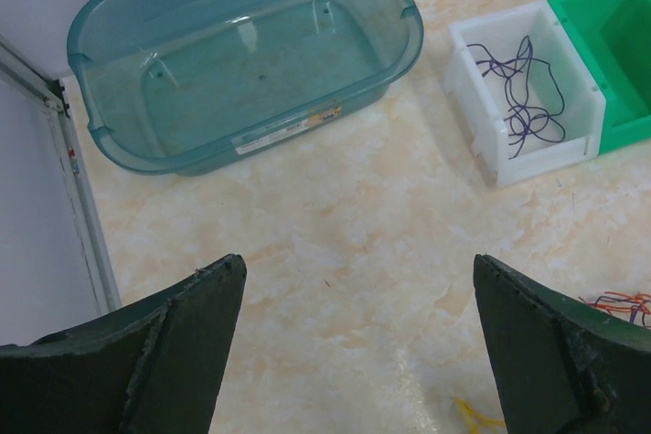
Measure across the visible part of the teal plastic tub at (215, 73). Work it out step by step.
Actual size ≈ 32.2 cm
Edge pixels: (80, 84), (387, 84)
Apparent size = 387 - 80 = 307 px
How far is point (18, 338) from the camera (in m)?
0.336
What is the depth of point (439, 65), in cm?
50.9
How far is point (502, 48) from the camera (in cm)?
47.1
